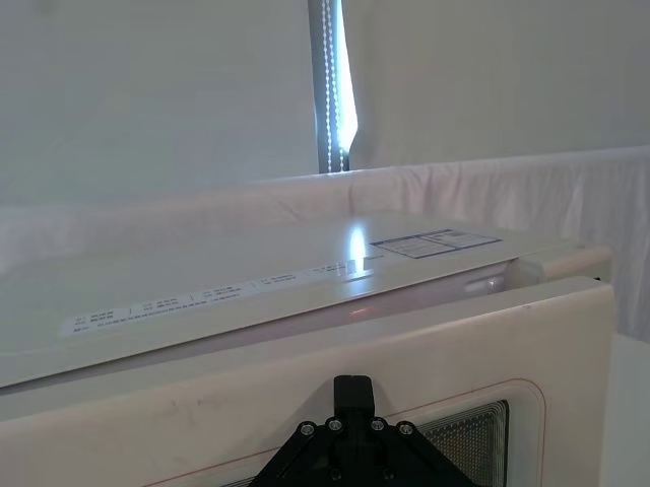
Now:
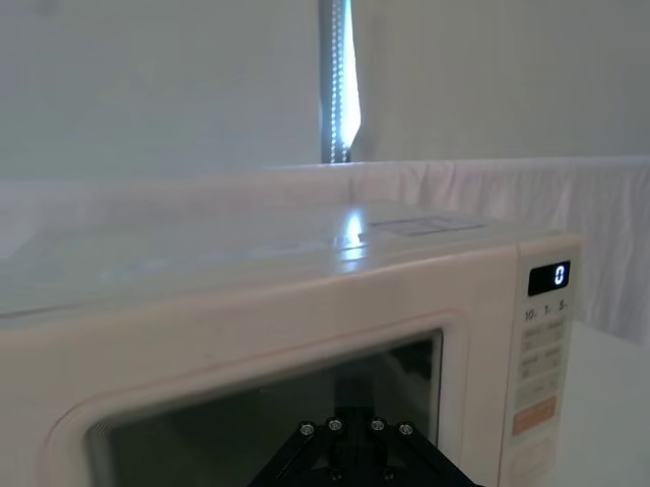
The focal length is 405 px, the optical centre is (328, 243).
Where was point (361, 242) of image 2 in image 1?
[365, 271]
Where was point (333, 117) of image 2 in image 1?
[328, 122]
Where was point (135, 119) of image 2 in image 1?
[121, 136]
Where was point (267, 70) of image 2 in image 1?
[257, 77]
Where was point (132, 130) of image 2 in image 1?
[118, 147]
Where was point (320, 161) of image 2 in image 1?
[318, 170]
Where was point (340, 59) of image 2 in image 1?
[333, 63]
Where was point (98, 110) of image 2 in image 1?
[80, 128]
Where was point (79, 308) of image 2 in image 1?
[19, 391]
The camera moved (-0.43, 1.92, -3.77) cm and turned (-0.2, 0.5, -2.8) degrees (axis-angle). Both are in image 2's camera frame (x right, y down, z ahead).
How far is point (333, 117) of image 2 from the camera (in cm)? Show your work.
Match in image 1: (328, 122)
Lens distortion: small
Without the rotation = (328, 122) rotated by (0.2, -0.5, 2.8) degrees = (330, 121)
Disparity in y = 121 - 117 = 4 px, too small to triangulate
Depth by eye ≈ 84.3 cm
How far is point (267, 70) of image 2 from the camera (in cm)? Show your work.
Match in image 1: (257, 77)
Lens distortion: small
Without the rotation = (257, 77) rotated by (0.2, -0.5, 2.8) degrees = (262, 72)
Disparity in x = 262 - 267 = -5 px, too small to triangulate
Depth by eye ≈ 77.3 cm
